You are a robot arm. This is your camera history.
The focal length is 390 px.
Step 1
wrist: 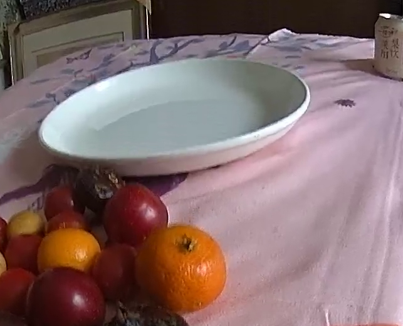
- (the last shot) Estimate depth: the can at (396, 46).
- 18.9 inches
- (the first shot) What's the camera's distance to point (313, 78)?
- 19.6 inches
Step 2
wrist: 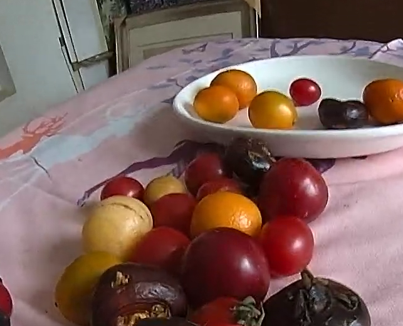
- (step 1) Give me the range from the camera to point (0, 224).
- 9.6 inches
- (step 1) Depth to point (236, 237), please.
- 9.2 inches
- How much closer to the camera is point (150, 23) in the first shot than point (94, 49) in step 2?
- 11.3 inches
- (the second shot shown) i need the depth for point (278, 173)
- 8.4 inches
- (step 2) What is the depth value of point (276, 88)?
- 17.3 inches
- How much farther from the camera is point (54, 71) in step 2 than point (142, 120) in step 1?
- 43.2 inches
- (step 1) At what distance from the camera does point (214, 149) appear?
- 10.4 inches
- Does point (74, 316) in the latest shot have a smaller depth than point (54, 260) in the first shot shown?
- yep
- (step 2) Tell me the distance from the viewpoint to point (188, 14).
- 58.1 inches
